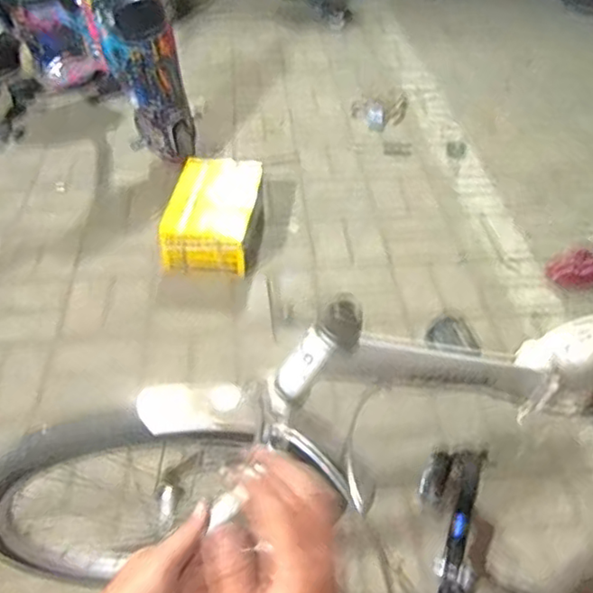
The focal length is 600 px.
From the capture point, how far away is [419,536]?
103.1 cm

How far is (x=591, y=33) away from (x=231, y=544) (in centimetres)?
276.3

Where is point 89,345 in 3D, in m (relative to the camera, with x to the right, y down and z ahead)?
(-0.442, 0.097, 1.317)

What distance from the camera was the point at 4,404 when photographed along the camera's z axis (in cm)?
121.5

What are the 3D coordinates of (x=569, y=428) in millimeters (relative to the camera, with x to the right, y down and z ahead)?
(526, 247, 1180)

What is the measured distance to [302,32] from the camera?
241.3 centimetres

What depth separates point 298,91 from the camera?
81.58 inches

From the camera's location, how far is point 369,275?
4.846 feet

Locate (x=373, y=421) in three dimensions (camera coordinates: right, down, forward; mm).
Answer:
(147, 230, 1163)

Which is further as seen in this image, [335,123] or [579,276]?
[335,123]

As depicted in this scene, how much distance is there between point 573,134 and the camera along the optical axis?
6.101 ft

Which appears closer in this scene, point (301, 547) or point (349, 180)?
point (301, 547)

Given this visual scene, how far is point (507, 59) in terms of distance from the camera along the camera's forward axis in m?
2.267

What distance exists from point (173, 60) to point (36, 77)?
2.024ft

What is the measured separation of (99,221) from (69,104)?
62.4cm

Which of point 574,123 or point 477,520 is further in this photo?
point 574,123

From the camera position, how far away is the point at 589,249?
1.429 m

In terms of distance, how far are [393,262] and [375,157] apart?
0.451 meters

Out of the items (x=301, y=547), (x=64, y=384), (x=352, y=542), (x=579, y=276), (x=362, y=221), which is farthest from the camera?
(x=362, y=221)

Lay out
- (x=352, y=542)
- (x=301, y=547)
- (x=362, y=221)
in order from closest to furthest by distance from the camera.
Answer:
(x=301, y=547) → (x=352, y=542) → (x=362, y=221)

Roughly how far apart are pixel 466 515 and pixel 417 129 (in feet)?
4.224

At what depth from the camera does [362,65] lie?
7.289ft

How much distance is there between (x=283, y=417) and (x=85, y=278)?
3.223 feet
